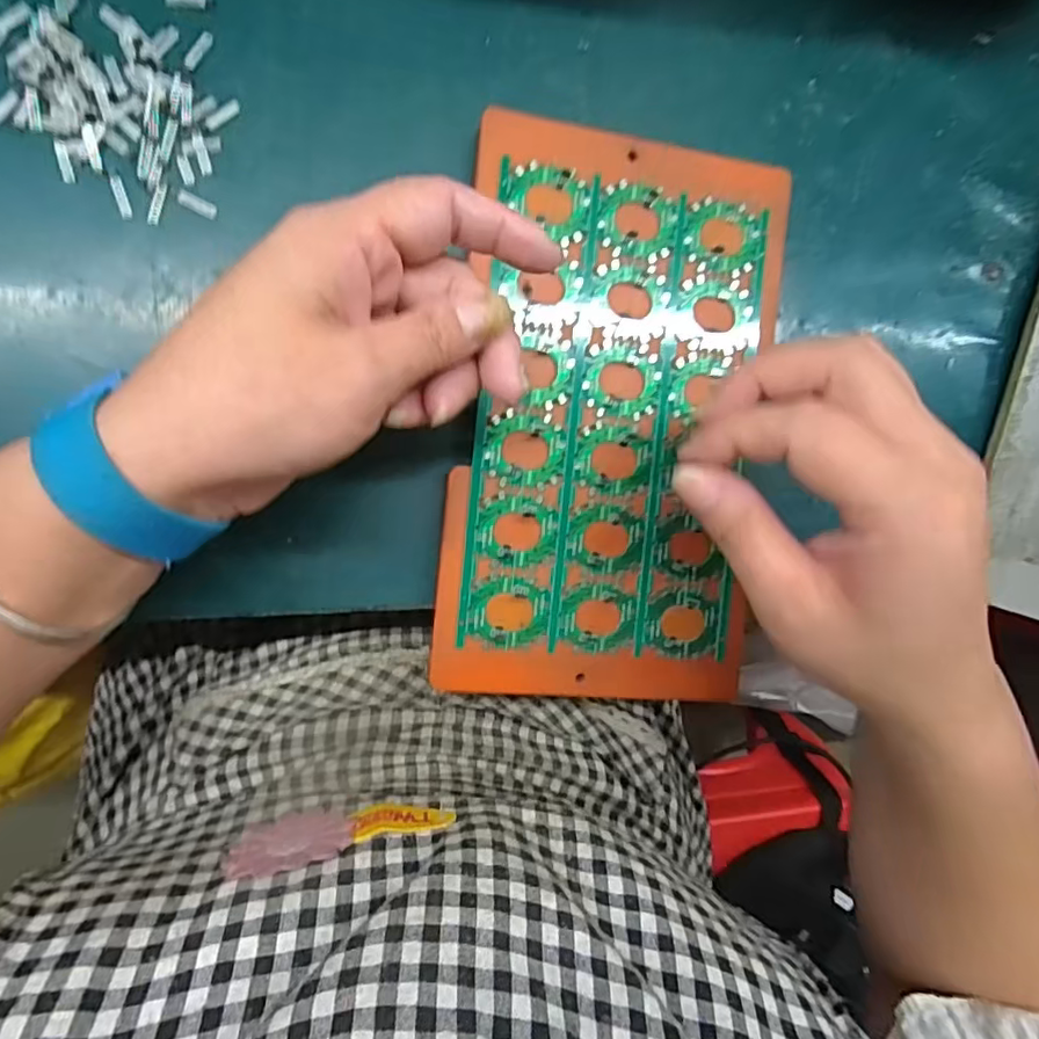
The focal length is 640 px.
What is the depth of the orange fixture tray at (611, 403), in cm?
27.7
